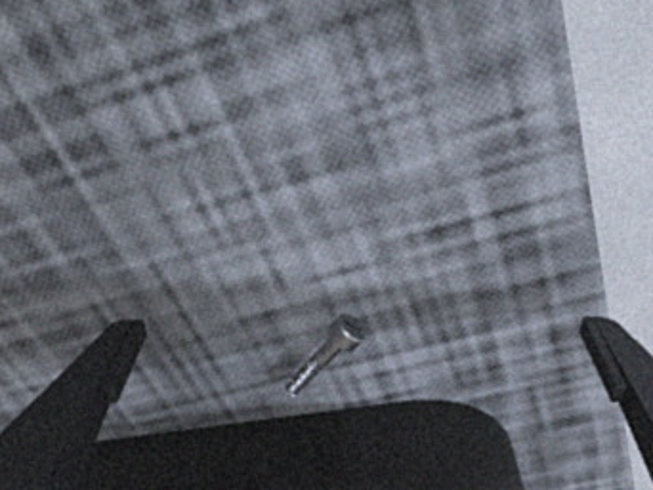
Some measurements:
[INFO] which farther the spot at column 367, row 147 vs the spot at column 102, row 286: The spot at column 102, row 286.
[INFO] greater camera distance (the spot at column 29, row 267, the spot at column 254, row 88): The spot at column 29, row 267.
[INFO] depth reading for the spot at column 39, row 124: 10.5 centimeters.
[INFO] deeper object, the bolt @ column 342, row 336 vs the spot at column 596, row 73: The bolt @ column 342, row 336.
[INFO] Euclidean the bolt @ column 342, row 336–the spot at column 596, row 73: 7.2 centimeters.
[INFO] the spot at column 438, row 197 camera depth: 11.1 centimeters.
